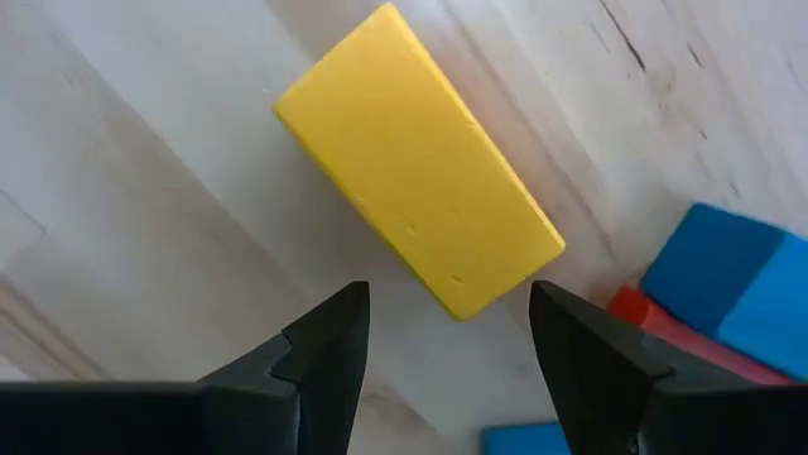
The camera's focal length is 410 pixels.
The sideways direction that takes the gripper away from the blue block at <725, 277> is left.
Relative to the gripper, the red block at <633, 307> is on the right.
